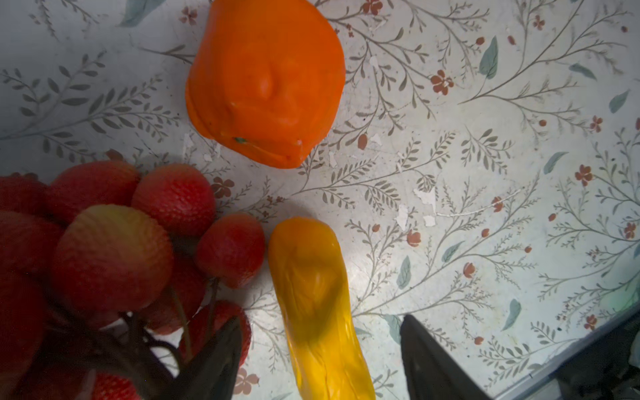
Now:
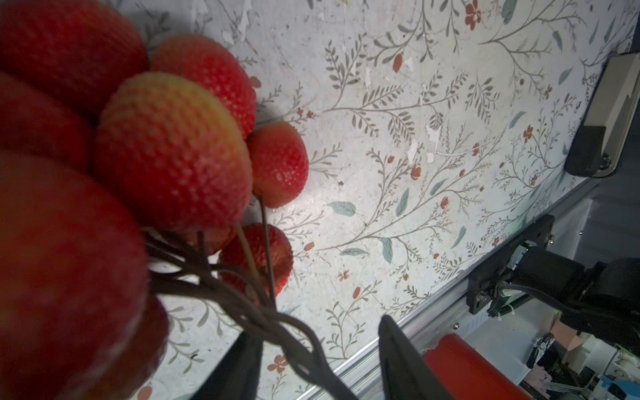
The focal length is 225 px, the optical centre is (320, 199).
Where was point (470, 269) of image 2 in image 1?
[554, 363]
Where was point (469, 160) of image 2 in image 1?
[491, 218]
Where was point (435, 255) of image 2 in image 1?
[477, 339]
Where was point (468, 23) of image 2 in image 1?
[438, 90]
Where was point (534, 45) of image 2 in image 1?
[544, 86]
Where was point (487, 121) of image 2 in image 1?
[504, 172]
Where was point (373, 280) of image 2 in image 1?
[385, 369]
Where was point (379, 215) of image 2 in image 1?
[375, 288]
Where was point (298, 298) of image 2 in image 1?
[288, 384]
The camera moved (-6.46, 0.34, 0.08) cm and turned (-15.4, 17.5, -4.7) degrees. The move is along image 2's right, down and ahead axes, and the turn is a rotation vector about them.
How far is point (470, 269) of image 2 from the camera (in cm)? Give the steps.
Same point in image 1: (554, 363)
Lens distortion: small, but non-square pixels can throw off triangulation
Depth by eye ≈ 28.7 cm
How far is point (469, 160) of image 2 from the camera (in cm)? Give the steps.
Same point in image 1: (491, 218)
Lens distortion: small
With the camera's turn undone = (491, 218) rotated by (15.4, -17.5, 4.7) degrees = (402, 168)
Shift in x = 402 − 469 = -67 px
Pixels from centre = 402 − 320 = 82 px
Depth = (focal length × move right − pixels from centre × move ahead) / shift = (225 × (-6.46) − 82 × 0.08) / (-67) = (-1453.5 − 6.56) / (-67) = -1460.06 / (-67) = 21.8 cm
